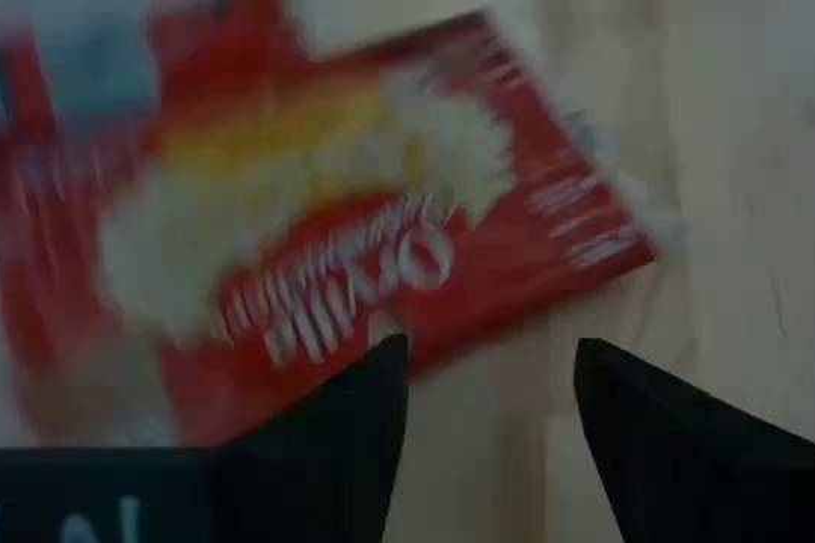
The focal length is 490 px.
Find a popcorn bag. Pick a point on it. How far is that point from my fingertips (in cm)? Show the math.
Where the fingertips would meet: pixel (500, 362), depth: about 11.0 cm
Popcorn bag: pixel (346, 198), depth: about 13.8 cm
Forward = object depth - fingertip depth = 13.8 - 11.0 = 2.8 cm
Right of the fingertips: about -4.1 cm
Down from the fingertips: about -4.1 cm
Distance = sqrt(forward^2 + right^2 + down^2) = sqrt(2.8^2 + (-4.1)^2 + (-4.1)^2) = 6.4 cm
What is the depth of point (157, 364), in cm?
11.8
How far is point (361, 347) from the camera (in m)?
0.125
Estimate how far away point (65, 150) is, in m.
0.133
